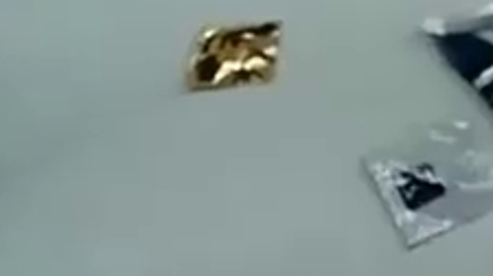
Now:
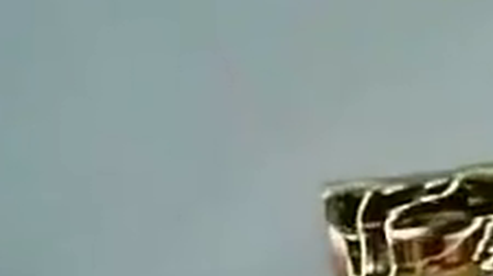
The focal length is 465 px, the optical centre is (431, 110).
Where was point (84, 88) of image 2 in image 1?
[111, 0]
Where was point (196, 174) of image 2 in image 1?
[160, 29]
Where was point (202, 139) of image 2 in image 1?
[168, 17]
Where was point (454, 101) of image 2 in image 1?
[287, 5]
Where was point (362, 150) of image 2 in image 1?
[238, 21]
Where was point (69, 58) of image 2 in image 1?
out of view
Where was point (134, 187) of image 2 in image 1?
[128, 35]
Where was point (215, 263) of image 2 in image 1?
[156, 61]
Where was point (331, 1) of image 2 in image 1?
out of view
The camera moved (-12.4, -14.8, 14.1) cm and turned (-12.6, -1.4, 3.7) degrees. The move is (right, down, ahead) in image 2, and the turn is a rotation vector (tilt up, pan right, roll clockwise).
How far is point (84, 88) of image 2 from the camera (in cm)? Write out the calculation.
In image 1: (111, 0)
Lens distortion: too large to triangulate
Depth ≈ 18.9 cm
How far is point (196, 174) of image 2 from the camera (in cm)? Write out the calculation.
In image 1: (160, 29)
Lens distortion: too large to triangulate
Depth ≈ 17.0 cm
